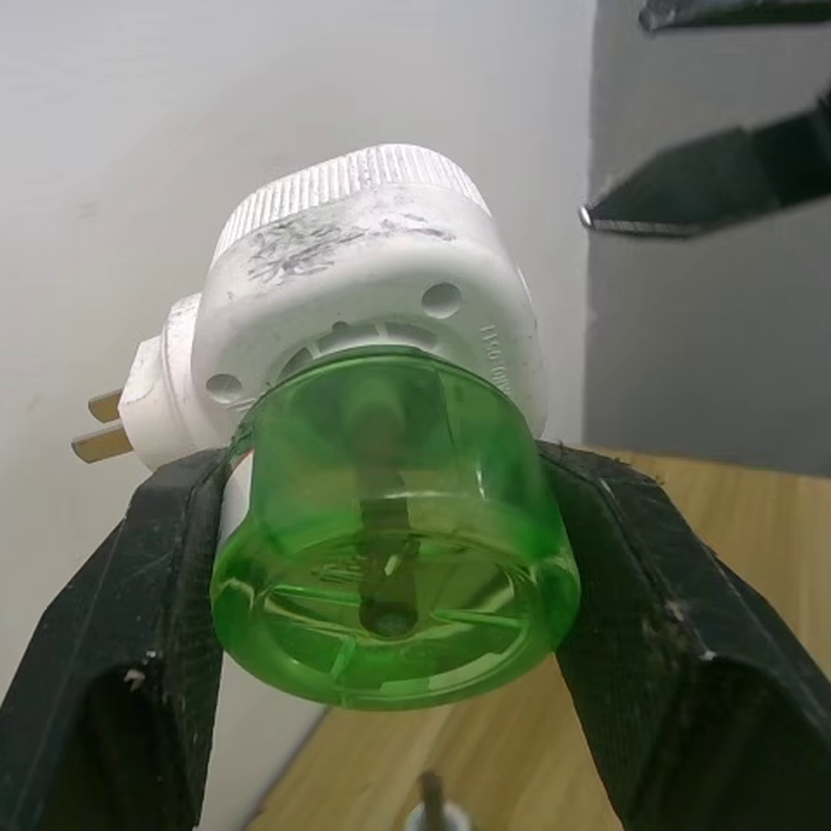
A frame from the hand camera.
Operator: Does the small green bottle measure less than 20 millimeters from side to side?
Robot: No
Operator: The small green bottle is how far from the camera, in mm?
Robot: About 71 millimeters
